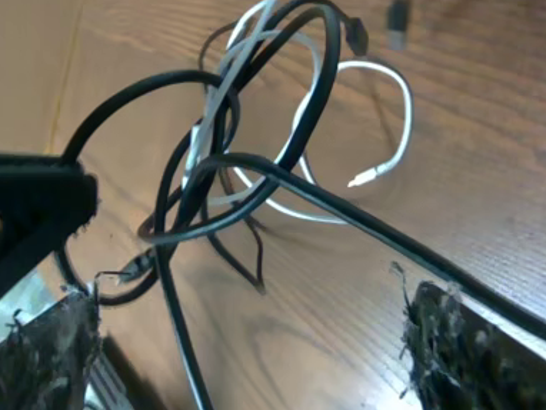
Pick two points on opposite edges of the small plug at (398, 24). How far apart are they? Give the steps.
True size ~ 3.7 cm
Endpoints: (398, 0), (398, 49)
Size in pixels = 49 - 0 = 49 px
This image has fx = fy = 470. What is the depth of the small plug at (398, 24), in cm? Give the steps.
Depth = focal length * true size / size in pixels = 470 * 3.7 / 49 = 35.5 cm
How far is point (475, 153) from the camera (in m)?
0.29
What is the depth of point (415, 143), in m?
0.33
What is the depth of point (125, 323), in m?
0.60
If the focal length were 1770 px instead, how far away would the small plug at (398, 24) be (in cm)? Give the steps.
Depth = focal length * true size / size in pixels = 1770 * 3.7 / 49 = 133.7 cm
